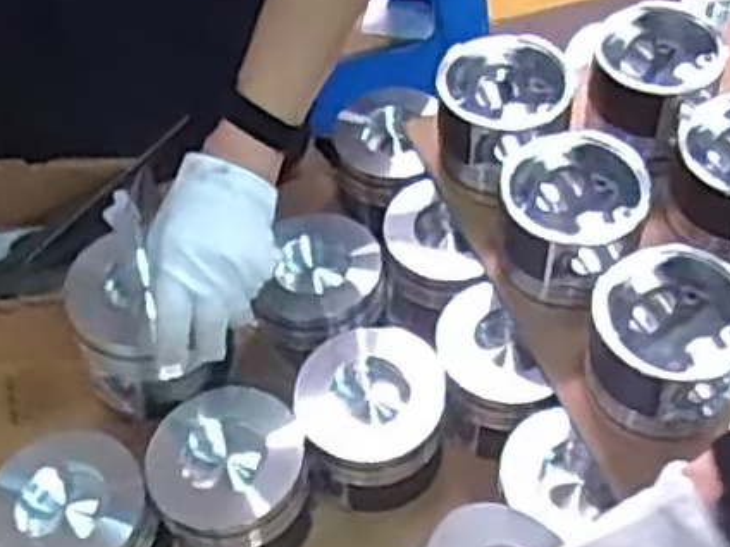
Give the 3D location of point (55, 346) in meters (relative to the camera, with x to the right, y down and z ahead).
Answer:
(-0.260, 0.061, 0.934)

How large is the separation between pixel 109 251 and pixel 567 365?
13.63 inches

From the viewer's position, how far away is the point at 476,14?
1154 millimetres

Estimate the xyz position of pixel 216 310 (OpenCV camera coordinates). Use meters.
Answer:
(-0.101, 0.025, 0.742)

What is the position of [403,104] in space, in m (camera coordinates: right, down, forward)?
(0.037, -0.159, 0.996)

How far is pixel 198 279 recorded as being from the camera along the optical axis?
0.727 meters

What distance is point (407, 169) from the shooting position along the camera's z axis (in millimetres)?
964

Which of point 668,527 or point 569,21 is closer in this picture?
point 668,527

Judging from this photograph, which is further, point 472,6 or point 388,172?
point 472,6

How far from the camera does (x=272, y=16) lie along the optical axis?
821mm

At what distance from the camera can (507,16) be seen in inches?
60.92

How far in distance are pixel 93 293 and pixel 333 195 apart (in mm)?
321

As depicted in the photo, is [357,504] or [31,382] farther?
[31,382]

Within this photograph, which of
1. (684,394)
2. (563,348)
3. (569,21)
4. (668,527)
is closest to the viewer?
(668,527)

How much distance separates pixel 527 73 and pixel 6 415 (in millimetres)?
531

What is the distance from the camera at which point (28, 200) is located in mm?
994

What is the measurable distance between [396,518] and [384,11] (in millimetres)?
921

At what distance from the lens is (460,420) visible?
0.831 metres

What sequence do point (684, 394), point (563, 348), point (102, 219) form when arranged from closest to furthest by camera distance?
point (684, 394) < point (563, 348) < point (102, 219)

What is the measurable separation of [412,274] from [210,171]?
210mm

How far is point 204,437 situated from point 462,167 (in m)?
0.307

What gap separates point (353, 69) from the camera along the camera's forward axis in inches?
47.99

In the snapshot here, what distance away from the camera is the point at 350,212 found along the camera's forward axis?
1036 mm
